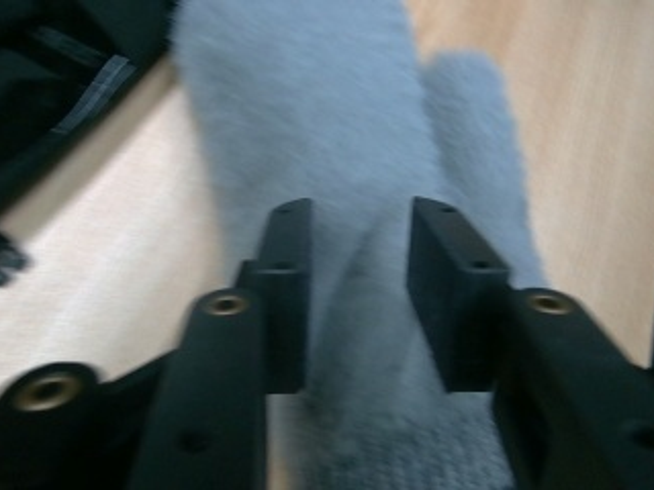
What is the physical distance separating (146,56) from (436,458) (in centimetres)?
14.9

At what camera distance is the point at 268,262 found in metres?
0.082

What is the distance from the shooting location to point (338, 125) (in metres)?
0.148

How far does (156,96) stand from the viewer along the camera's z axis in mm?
155

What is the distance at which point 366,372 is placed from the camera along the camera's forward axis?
0.372ft

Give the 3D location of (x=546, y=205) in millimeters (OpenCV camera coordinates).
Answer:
(83, -15, 166)

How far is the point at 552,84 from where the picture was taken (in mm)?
188

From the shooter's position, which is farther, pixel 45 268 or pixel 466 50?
pixel 466 50

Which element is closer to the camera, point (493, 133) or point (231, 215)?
point (231, 215)

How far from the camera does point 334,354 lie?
11.8 cm

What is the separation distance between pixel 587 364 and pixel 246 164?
10.6 cm

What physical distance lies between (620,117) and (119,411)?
214 millimetres

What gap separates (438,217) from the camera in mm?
98

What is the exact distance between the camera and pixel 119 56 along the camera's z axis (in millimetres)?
145

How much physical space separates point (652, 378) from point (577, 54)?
0.183 m

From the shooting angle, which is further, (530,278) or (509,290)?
(530,278)

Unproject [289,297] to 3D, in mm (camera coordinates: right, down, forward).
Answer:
(-7, 9, 79)

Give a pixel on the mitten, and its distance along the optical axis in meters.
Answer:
(328, 123), 0.147 meters
